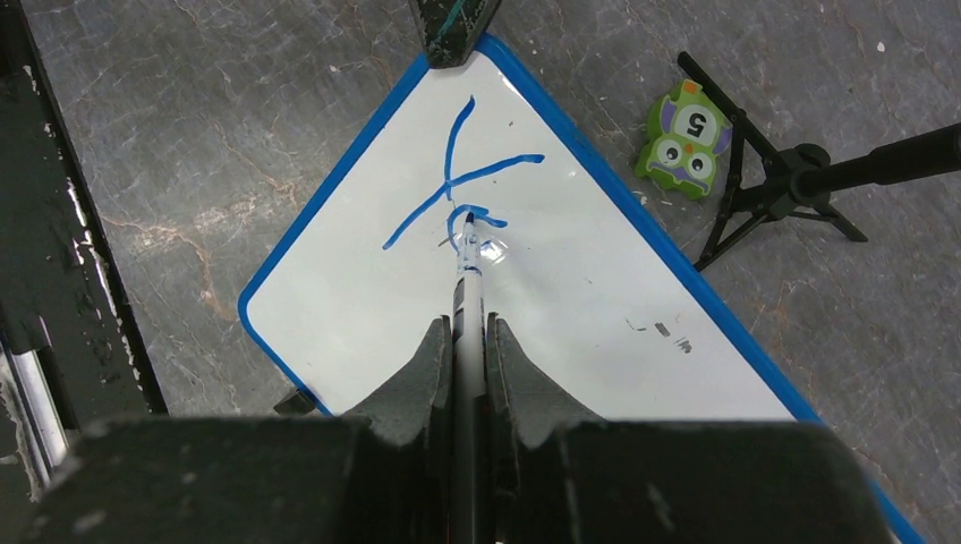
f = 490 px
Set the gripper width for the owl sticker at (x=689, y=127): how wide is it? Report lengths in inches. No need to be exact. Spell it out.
Two inches

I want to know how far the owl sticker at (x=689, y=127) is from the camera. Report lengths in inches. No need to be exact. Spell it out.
Thirteen inches

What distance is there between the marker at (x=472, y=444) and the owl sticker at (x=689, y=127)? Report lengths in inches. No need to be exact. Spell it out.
Twelve inches

